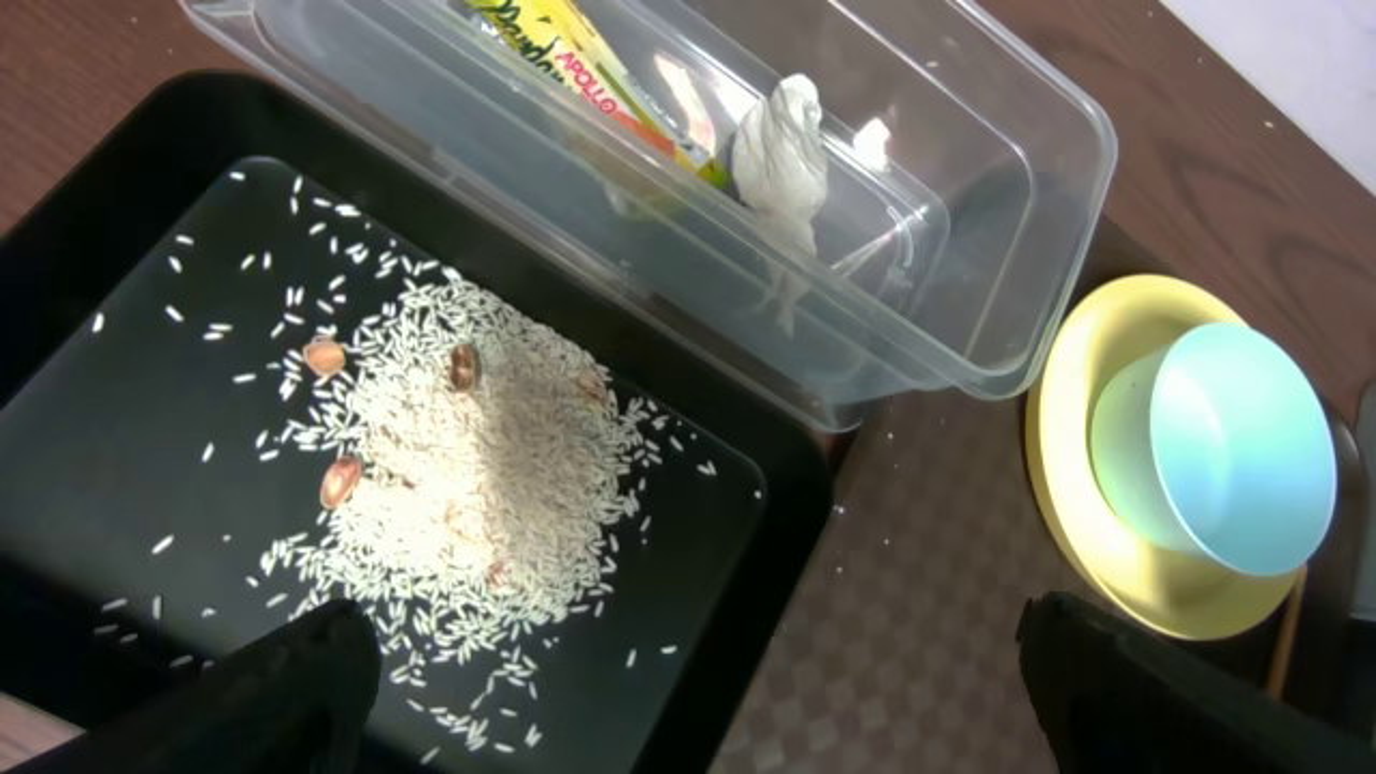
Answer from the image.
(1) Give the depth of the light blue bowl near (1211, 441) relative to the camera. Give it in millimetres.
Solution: 373 mm.
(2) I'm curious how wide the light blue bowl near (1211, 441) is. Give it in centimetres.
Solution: 11.3 cm.
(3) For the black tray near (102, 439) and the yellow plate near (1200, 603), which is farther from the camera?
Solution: The yellow plate.
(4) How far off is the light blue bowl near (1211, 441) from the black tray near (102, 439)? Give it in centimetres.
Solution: 50.1 cm.
